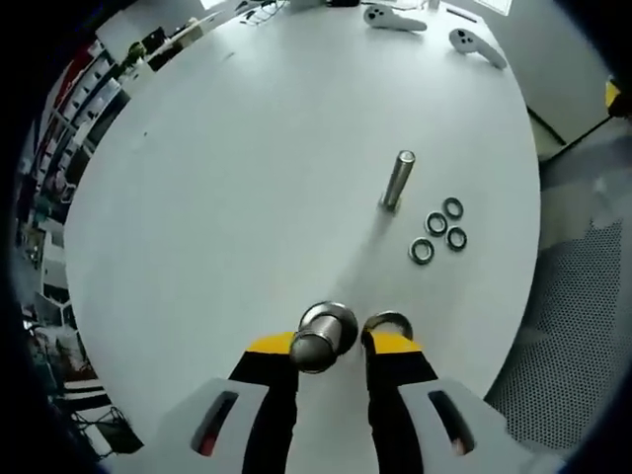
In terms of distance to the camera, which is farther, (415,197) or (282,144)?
(282,144)

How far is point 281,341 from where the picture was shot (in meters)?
0.09

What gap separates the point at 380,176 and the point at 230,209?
130 mm

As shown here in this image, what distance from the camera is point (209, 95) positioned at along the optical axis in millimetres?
228

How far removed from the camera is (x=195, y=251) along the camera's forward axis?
16.1cm

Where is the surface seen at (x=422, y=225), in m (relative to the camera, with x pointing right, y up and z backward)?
(0.069, 0.011, -0.147)

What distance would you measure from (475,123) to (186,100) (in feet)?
1.46

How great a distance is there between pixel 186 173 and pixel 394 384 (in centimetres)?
25.8

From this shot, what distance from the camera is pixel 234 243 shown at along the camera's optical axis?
0.16 meters

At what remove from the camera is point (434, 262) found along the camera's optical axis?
0.14 metres

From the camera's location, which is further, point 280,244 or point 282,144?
point 282,144

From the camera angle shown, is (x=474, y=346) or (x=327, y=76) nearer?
(x=474, y=346)

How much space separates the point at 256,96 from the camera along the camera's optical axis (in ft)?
0.68

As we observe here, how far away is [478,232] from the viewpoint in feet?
0.46

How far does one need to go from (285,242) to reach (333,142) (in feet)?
0.32

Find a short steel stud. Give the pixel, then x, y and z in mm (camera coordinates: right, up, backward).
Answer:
(321, 337), at (-3, -37, -75)

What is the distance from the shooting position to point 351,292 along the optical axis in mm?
140

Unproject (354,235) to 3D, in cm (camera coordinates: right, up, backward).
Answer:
(1.7, 0.4, -15.0)
